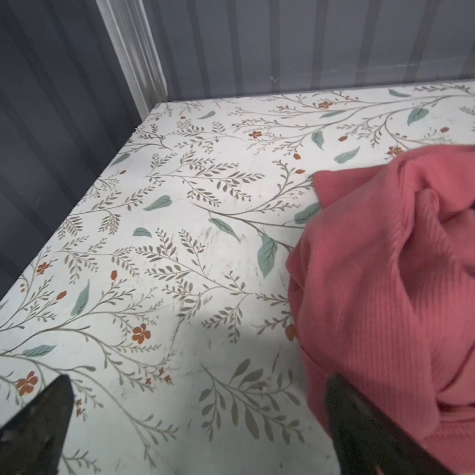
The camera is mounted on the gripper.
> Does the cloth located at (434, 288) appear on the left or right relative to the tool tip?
right
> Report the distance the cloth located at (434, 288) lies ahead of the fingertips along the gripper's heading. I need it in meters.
about 0.019 m
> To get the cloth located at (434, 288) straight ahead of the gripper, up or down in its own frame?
up
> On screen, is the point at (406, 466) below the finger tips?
yes
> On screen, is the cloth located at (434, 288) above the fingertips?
yes
